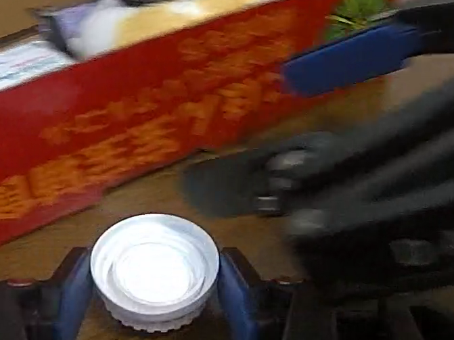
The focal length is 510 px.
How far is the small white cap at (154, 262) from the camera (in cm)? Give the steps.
Actual size ≈ 3.6 cm
Edges: (154, 214), (154, 331)
Size in the image = 331 − 214 = 117 px
Distance from the camera = focal length × actual size ÷ size in the image = 510 × 3.6 ÷ 117 = 15.7 cm
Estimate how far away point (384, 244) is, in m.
0.076
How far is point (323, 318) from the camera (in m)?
0.085
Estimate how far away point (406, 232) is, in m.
0.073
